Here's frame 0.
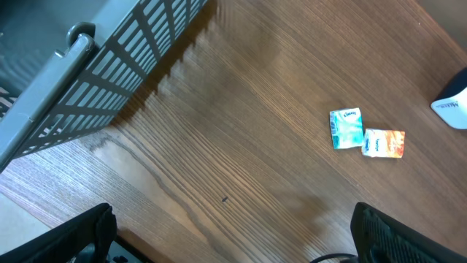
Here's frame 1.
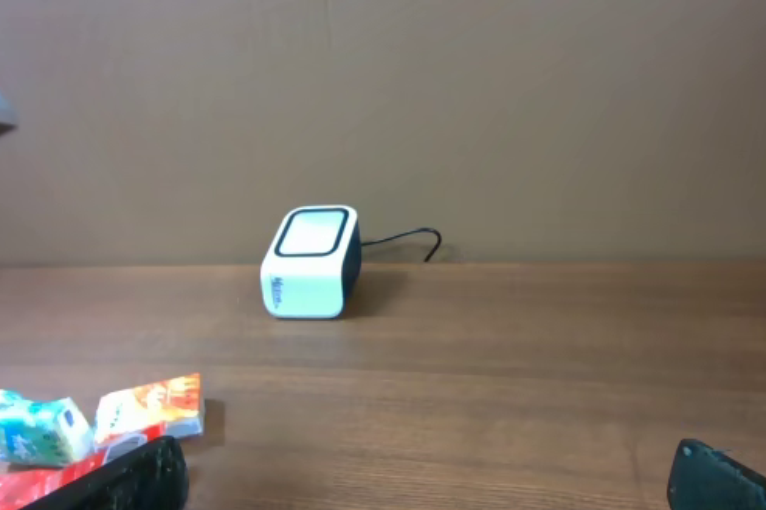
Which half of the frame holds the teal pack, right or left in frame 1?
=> left
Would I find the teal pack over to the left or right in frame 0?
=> right
